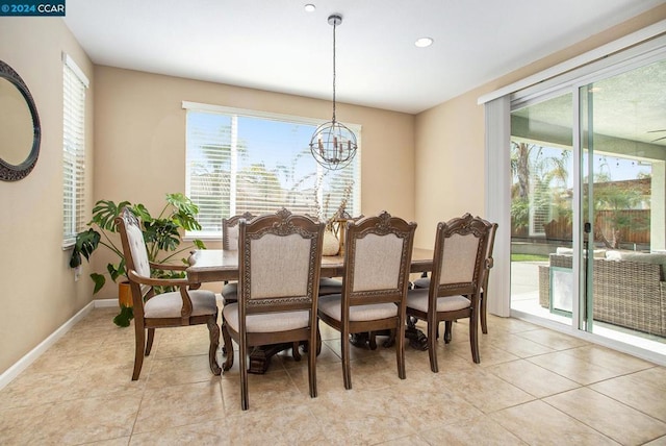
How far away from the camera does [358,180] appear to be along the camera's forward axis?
17.4ft

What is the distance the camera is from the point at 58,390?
2.15 metres

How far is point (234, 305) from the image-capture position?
7.50 ft

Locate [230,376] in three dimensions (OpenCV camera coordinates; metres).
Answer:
(-0.69, 1.03, 2.37)

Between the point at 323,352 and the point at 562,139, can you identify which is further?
the point at 562,139

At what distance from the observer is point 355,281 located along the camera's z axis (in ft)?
7.30

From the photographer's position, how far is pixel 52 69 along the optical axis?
9.58ft

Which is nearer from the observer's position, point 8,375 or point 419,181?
point 8,375

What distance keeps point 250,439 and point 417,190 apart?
454 cm

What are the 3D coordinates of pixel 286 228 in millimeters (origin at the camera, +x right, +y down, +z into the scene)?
(-257, 32, 1952)

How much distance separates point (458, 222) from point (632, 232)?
65.5 inches

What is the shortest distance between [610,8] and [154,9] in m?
3.66

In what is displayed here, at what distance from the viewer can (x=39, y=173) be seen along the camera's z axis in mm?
2686

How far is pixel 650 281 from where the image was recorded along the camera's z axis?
9.17 feet

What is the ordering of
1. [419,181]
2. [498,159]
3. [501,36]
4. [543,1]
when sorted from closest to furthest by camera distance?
[543,1] → [501,36] → [498,159] → [419,181]

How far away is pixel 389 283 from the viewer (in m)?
2.32

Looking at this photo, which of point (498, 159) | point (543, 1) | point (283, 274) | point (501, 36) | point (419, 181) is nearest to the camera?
point (283, 274)

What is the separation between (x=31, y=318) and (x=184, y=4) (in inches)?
105

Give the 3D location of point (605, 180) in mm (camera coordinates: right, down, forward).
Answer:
(2427, -376, 3137)

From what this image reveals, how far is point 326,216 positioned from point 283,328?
2.84 meters

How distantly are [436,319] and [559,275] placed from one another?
1.86m

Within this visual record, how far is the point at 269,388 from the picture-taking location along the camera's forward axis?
2.21 metres

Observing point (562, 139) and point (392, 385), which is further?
point (562, 139)
